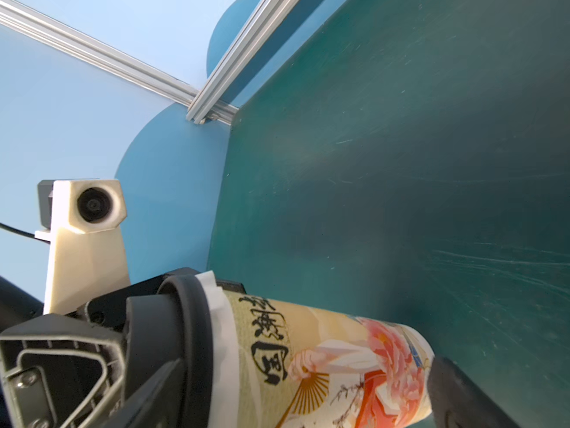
camera depth of pixel (78, 184) - 0.19 m.
pixel (538, 258) depth value - 0.16 m.
larger camera distance pixel (144, 60) or pixel (109, 392) - Pixel (144, 60).
proximity winner pixel (260, 217) vs pixel (147, 173) - Pixel (260, 217).
pixel (289, 44) observed depth - 0.52 m.
